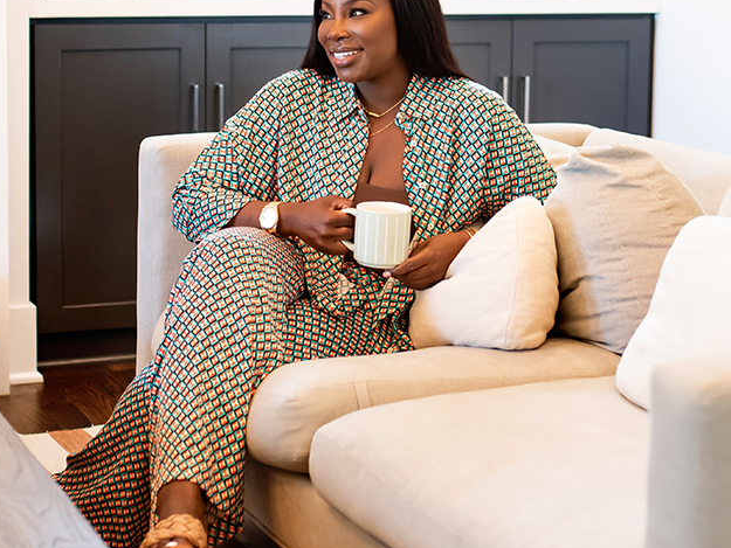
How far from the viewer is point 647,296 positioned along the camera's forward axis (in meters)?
2.38

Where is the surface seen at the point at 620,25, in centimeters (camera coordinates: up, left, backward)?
(73, -74, -431)

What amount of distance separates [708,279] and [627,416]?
0.23 meters

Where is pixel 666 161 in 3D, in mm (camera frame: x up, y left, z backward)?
(209, -555, -2756)

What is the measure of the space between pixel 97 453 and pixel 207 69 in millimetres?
1595

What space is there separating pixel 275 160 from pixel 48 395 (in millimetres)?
1139

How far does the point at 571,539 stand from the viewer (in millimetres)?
1704

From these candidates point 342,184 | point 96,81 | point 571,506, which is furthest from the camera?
point 96,81

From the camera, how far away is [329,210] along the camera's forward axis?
2537 millimetres

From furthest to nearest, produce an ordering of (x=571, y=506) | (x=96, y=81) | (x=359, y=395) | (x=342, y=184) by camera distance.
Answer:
1. (x=96, y=81)
2. (x=342, y=184)
3. (x=359, y=395)
4. (x=571, y=506)

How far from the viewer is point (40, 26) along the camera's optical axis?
3.61 metres

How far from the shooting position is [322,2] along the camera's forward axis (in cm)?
274

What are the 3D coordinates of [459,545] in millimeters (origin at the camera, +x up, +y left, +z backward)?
(-325, -111, -1807)

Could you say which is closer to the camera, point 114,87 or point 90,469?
point 90,469

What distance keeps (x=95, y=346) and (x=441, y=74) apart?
1533 millimetres

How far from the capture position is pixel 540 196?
269cm

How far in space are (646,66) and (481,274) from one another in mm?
2131

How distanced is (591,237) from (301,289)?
512 millimetres

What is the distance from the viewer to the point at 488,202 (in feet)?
8.76

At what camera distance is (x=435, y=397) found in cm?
220

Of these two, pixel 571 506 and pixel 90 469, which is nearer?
pixel 571 506

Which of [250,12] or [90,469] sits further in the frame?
[250,12]

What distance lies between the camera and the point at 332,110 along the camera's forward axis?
2.73m
